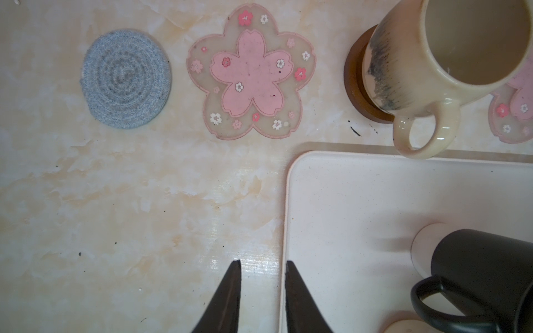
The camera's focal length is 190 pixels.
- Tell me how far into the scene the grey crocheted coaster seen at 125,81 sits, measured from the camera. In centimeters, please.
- 22.0 centimeters.
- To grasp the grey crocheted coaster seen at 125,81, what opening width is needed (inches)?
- 4.1 inches.
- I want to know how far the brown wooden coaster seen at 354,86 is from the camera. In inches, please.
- 8.6 inches.
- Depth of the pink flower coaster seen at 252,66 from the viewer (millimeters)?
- 226 millimeters.
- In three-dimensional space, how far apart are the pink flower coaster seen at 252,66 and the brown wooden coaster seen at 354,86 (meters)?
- 0.122 meters.
